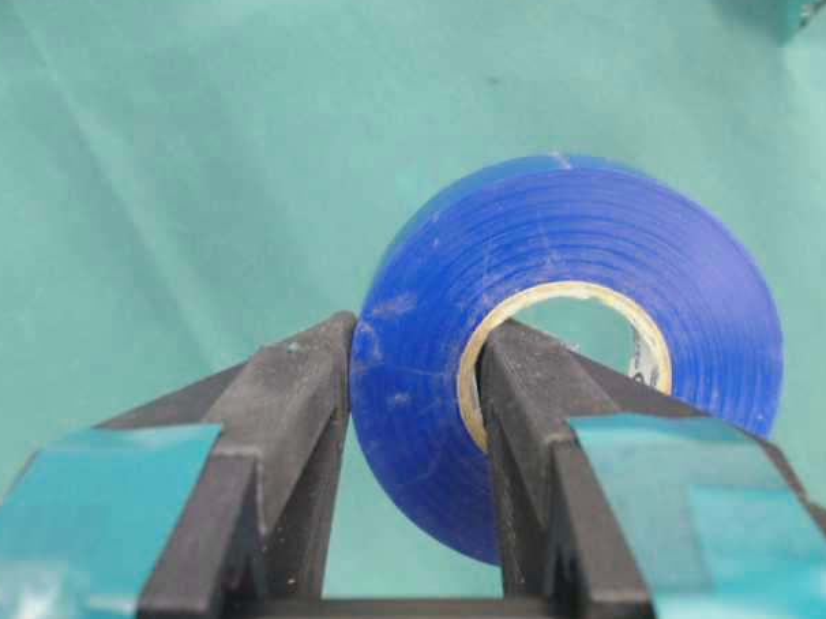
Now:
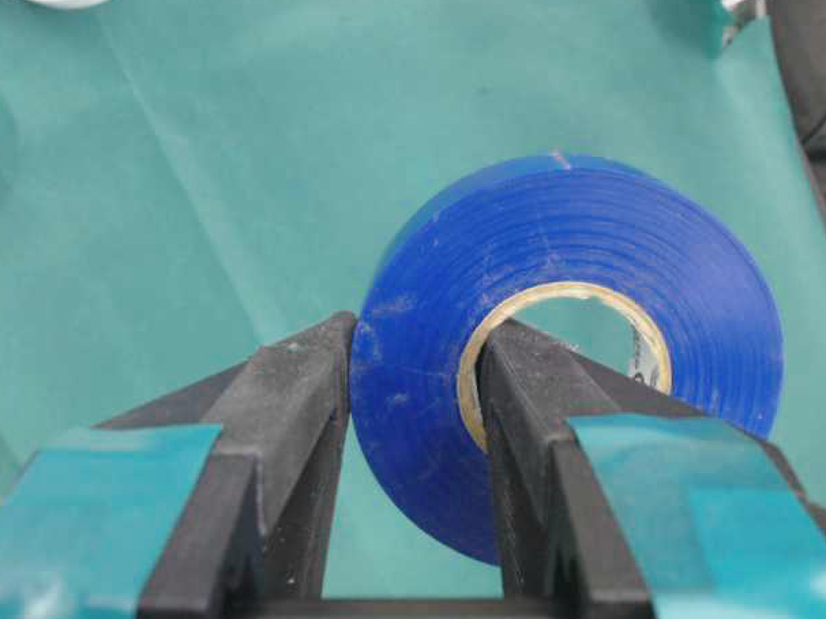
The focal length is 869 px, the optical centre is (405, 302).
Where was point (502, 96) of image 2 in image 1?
[516, 86]
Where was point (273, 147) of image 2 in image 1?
[230, 149]
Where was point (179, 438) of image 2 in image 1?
on the gripper
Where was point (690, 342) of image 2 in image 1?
moved
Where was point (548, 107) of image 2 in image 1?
[574, 100]
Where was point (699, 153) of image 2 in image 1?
[760, 159]
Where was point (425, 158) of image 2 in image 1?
[421, 164]
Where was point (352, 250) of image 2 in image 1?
[329, 276]
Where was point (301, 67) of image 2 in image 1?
[265, 48]
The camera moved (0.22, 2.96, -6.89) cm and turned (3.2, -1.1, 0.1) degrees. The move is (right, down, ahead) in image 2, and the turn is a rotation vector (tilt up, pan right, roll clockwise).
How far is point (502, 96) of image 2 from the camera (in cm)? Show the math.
Same point in image 1: (516, 86)
Lens distortion: small
Corrected for the turn = (516, 86) rotated by (-3.2, 1.1, -0.1) degrees = (531, 136)
Disparity in y = 136 - 96 = 40 px
Pixels from centre = 136 - 302 = -166 px
Depth = (focal length * move down - pixels from centre * move ahead) / disparity = (869 * 2.96 - (-166) * (-6.89)) / 40 = (2572.24 - 1143.74) / 40 = 1428.5 / 40 = 35.7 cm
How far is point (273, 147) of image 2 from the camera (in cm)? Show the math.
Same point in image 1: (230, 149)
Lens distortion: small
Corrected for the turn = (230, 149) rotated by (-3.2, 1.1, -0.1) degrees = (248, 199)
Disparity in y = 199 - 147 = 52 px
Pixels from centre = 199 - 302 = -103 px
Depth = (focal length * move down - pixels from centre * move ahead) / disparity = (869 * 2.96 - (-103) * (-6.89)) / 52 = (2572.24 - 709.67) / 52 = 1862.57 / 52 = 35.8 cm
